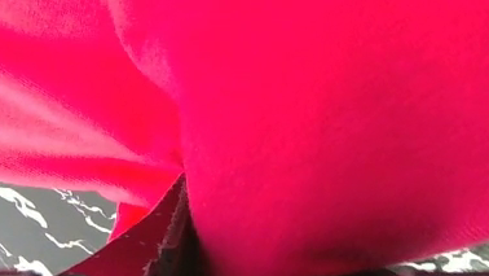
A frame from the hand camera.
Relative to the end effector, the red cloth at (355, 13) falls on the right.
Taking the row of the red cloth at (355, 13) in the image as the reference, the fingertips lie below it.
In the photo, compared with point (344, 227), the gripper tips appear higher.
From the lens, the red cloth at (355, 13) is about 9.0 cm away.
